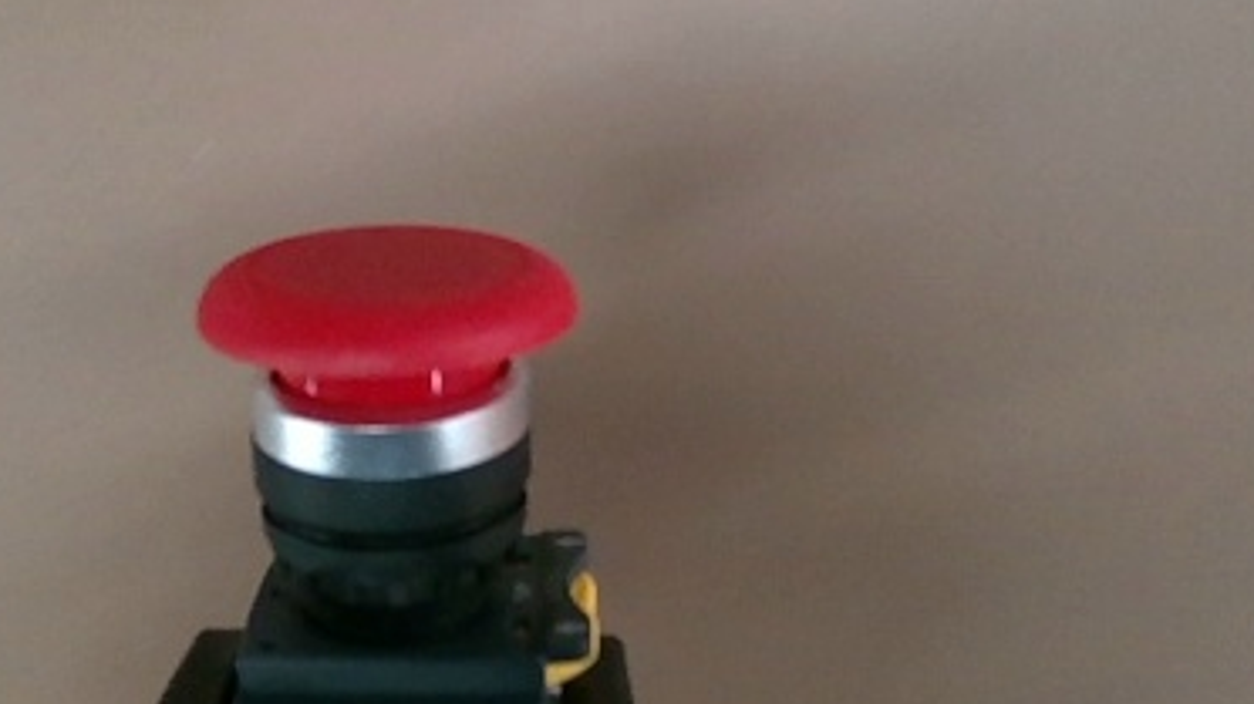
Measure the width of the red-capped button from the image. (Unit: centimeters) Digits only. 3.7
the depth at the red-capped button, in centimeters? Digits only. 12.7
